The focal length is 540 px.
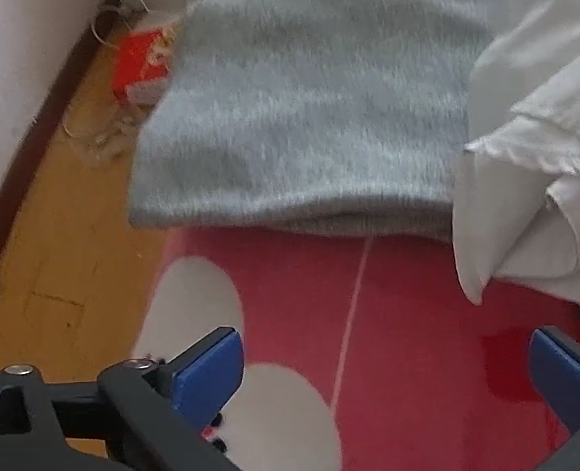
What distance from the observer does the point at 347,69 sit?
334 millimetres

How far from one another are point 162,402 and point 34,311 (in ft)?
3.023

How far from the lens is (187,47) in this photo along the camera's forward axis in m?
0.360

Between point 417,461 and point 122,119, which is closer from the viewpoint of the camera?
point 417,461

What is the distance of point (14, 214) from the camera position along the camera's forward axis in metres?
0.987

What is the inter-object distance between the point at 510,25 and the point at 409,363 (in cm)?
18.8

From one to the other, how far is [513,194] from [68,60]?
1.126m

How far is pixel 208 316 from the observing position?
32.3 centimetres

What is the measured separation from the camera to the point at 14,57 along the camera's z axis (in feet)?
3.051

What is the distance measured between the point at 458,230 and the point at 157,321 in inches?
8.17

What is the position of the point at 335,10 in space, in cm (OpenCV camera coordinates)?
(2.7, -15.2, 34.8)

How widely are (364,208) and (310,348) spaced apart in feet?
0.276

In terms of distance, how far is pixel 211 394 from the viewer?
0.111m

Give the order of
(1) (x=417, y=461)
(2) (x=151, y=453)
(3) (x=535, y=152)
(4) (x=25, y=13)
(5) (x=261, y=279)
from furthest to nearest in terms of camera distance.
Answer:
(4) (x=25, y=13)
(5) (x=261, y=279)
(1) (x=417, y=461)
(3) (x=535, y=152)
(2) (x=151, y=453)

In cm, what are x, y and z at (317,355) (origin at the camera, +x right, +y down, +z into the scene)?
(1.4, 6.6, 29.8)

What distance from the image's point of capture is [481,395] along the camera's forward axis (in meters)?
0.269

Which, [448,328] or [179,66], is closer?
[448,328]

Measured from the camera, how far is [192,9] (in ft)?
1.222

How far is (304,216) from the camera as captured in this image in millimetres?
288

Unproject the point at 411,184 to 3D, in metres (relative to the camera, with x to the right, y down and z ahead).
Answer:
(0.062, -0.026, 0.274)

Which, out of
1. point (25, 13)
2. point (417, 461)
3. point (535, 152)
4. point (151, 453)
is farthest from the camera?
point (25, 13)

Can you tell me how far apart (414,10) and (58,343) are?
77.6 cm

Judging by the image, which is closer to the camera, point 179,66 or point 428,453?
point 428,453
